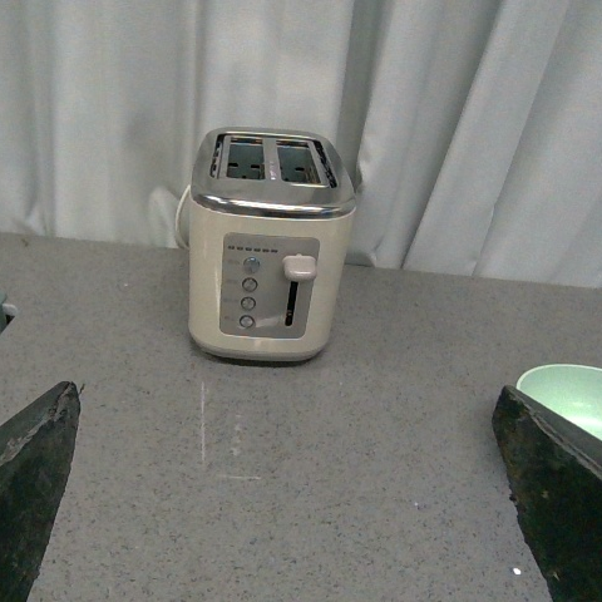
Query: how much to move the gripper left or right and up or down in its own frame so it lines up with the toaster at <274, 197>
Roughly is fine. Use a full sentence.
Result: Move the gripper 2 centimeters to the right and 6 centimeters down.
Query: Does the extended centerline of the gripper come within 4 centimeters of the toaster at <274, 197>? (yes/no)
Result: No
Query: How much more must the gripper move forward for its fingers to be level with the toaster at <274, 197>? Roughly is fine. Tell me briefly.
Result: Approx. 34 centimeters.
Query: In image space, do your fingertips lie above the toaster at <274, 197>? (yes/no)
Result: No.
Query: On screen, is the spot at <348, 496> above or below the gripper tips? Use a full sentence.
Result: In the picture, the spot at <348, 496> is below the gripper tips.
